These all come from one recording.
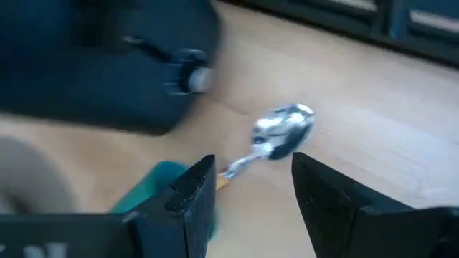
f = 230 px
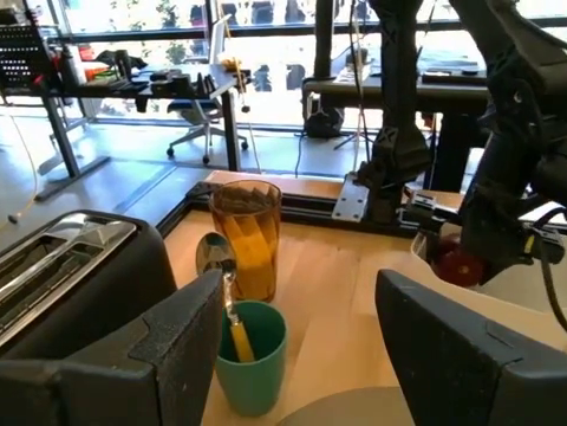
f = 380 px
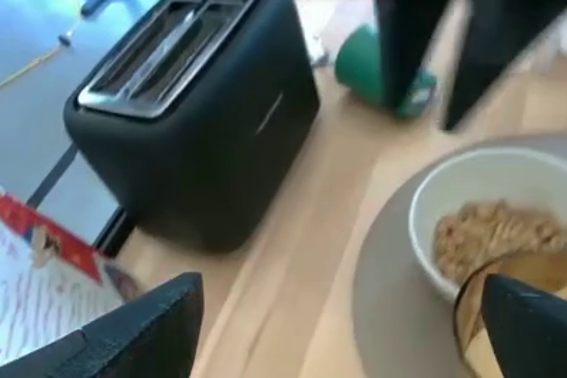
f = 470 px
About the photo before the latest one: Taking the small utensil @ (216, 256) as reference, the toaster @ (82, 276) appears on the left side in the photo.
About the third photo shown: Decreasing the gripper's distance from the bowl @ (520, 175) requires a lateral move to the right.
